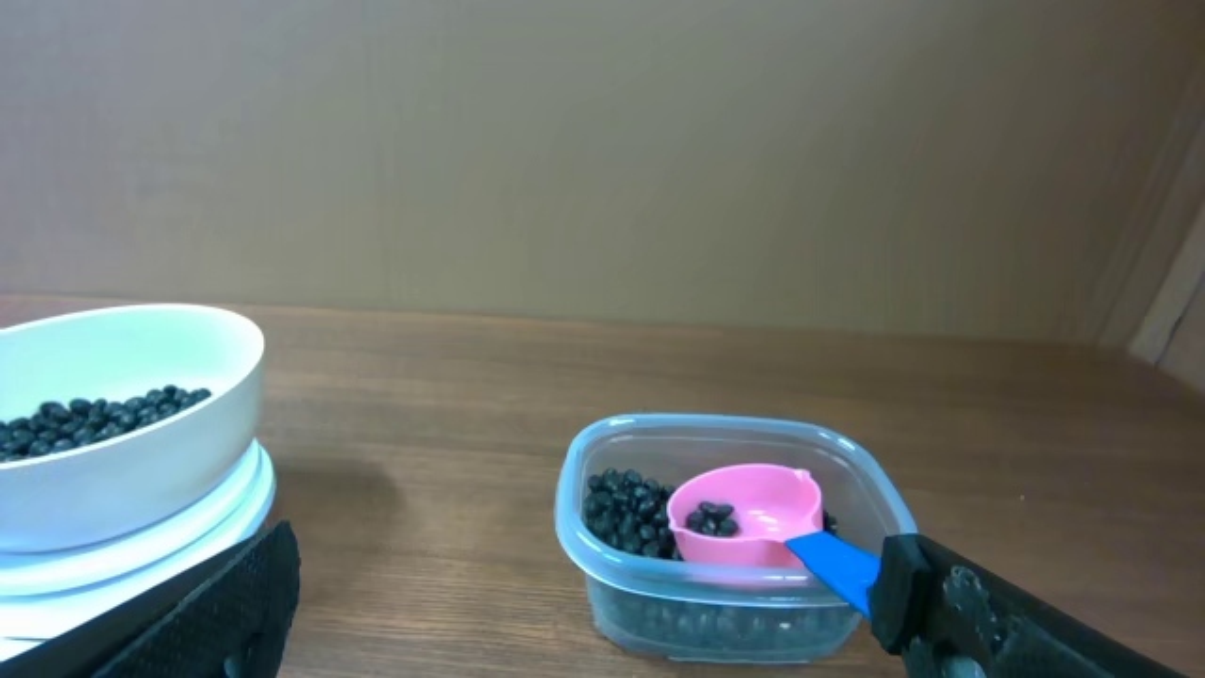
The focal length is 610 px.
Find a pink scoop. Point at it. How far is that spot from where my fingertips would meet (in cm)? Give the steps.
Where the fingertips would meet: pixel (594, 562), depth ≈ 9.5 cm
Pink scoop: pixel (772, 492), depth ≈ 32.0 cm
Forward = object depth - fingertip depth = 32.0 - 9.5 = 22.5 cm
Right of the fingertips ≈ 9.3 cm
Down from the fingertips ≈ 4.6 cm
Distance = sqrt(forward^2 + right^2 + down^2) = sqrt(22.5^2 + 9.3^2 + 4.6^2) = 24.8 cm
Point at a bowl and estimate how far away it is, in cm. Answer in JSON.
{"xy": [89, 492], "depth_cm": 25.6}
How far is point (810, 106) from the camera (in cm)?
54.5
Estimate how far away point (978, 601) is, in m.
0.074
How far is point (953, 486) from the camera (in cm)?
41.3
